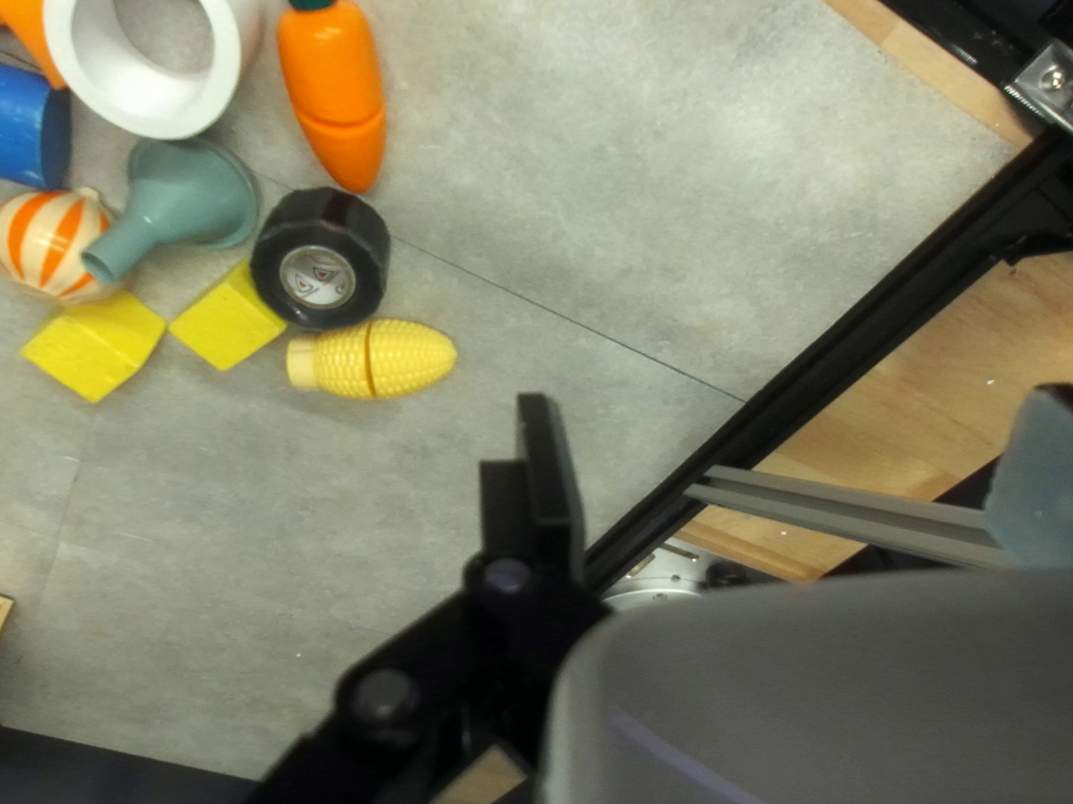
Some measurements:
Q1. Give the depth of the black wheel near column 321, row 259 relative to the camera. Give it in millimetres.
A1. 329 mm

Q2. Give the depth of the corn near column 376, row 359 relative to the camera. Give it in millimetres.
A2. 362 mm

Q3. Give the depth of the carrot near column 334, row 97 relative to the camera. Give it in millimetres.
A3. 281 mm

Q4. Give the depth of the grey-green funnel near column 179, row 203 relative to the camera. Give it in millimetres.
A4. 320 mm

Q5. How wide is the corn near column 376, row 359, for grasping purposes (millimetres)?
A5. 36 mm

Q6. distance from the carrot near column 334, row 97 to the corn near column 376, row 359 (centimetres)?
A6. 11.9 cm

